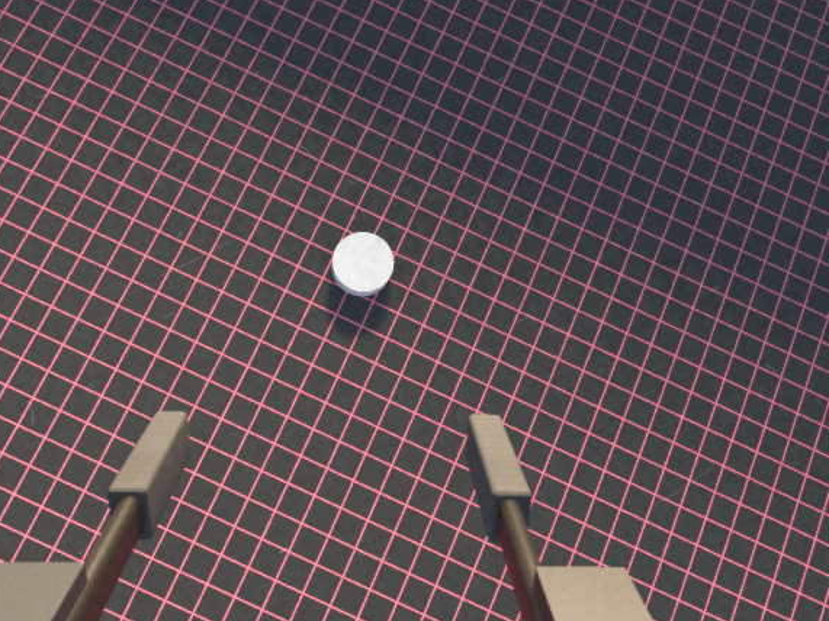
Need to know: does aligning with the spot at pixel (161, 0) require a leftward move of the jaws? Return a boolean.
true
How much lateral travel brings the tool tip in line with the cap near (362, 264) (mm)? Tell me briefly.
Just about 8 millimetres right.
Distance from the jaw tips to the cap near (362, 264) along the approach axis (mm)? Tell me briefly.
197 millimetres from the fingertips.
how far sideways is the spot at pixel (726, 322) from the tool tip
[mm] Tell me briefly.
214 millimetres right or so.
What's the left-right, up-down, front-back correction to get the jaws on the spot at pixel (729, 45) (mm)? Answer in a sentence.
It's 233 millimetres right, 99 millimetres up and 296 millimetres forward.
what is distance of the spot at pixel (726, 322) to the camera
[mm] Tell me briefly.
Approximately 368 millimetres.
